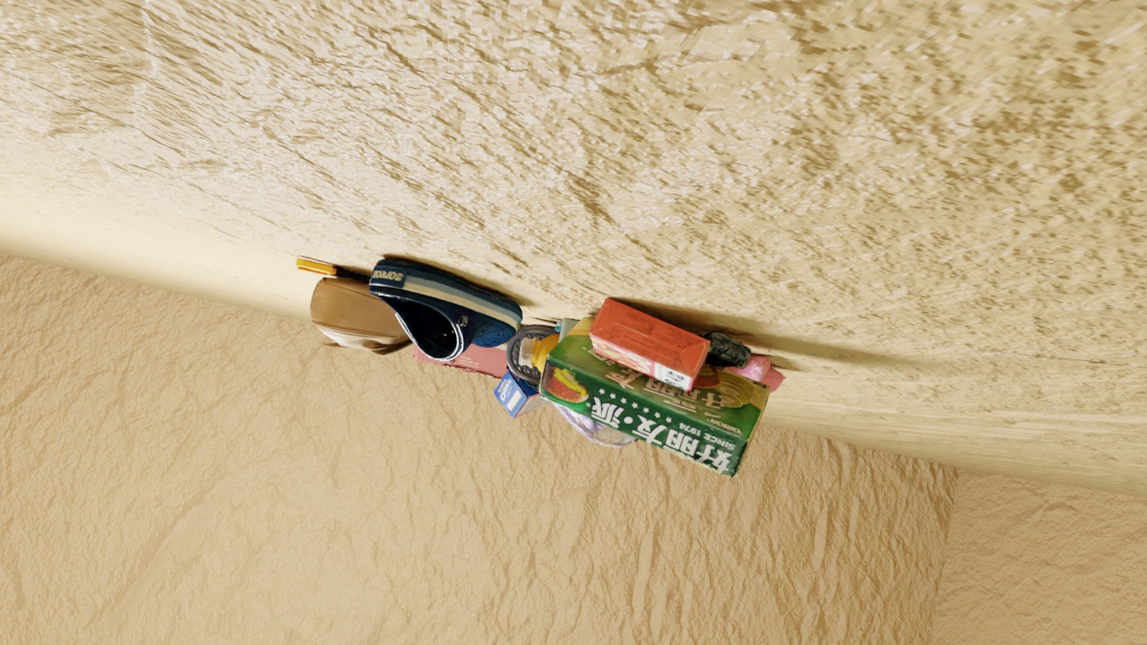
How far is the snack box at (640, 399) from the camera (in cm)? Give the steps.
Edge pixels: (551, 350), (752, 433)
Actual size across the line of sight ≈ 24.6 cm
Size in pixels = √((752 − 551)² + (433 − 350)²) = 217 px
Focal length ≈ 820 px
Distance from the camera = focal length × actual size / size in pixels = 820 × 24.6 / 217 = 93.0 cm
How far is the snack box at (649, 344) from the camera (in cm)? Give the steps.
Edge pixels: (593, 321), (701, 368)
Actual size across the line of sight ≈ 12.4 cm
Size in pixels = √((701 − 593)² + (368 − 321)²) = 118 px
Distance from the camera = focal length × actual size / size in pixels = 820 × 12.4 / 118 = 86.2 cm
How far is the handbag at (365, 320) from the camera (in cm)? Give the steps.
Edge pixels: (311, 321), (410, 340)
Actual size across the line of sight ≈ 13.8 cm
Size in pixels = √((410 − 311)² + (340 − 321)²) = 101 px
Distance from the camera = focal length × actual size / size in pixels = 820 × 13.8 / 101 = 112.0 cm
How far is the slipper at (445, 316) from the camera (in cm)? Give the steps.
Edge pixels: (369, 279), (513, 336)
Actual size across the line of sight ≈ 18.0 cm
Size in pixels = √((513 − 369)² + (336 − 279)²) = 155 px
Distance from the camera = focal length × actual size / size in pixels = 820 × 18.0 / 155 = 95.2 cm
